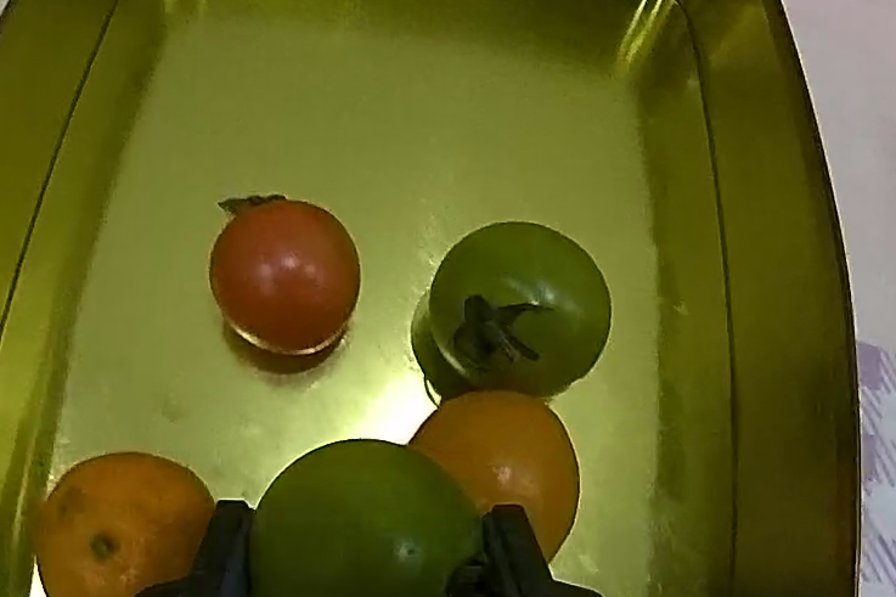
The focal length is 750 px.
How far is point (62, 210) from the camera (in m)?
0.170
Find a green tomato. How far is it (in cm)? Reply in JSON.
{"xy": [364, 533], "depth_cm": 10.0}
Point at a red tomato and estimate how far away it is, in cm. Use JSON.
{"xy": [283, 258], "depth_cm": 14.2}
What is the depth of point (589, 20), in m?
0.203
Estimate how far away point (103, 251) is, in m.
0.168
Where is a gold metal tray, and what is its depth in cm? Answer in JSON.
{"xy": [432, 28], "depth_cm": 19.7}
